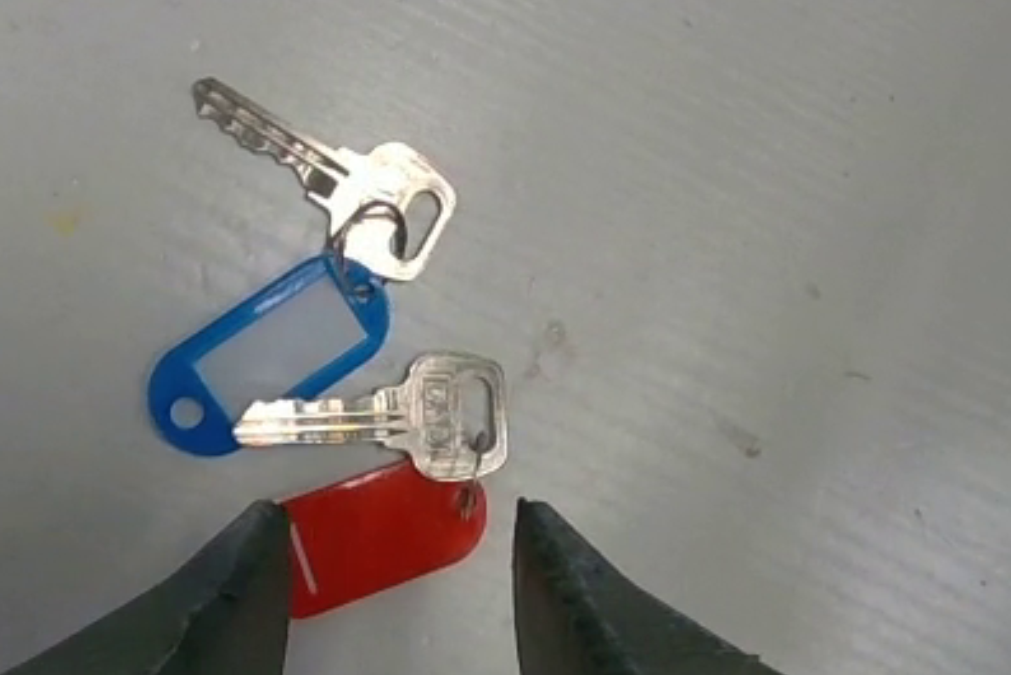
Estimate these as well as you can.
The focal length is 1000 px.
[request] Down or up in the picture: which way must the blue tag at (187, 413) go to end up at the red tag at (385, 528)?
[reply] down
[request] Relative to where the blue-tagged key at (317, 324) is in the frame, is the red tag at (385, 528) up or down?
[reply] down
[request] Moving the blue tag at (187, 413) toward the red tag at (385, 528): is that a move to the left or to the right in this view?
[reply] right
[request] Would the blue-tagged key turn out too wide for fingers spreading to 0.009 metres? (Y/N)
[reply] Y.
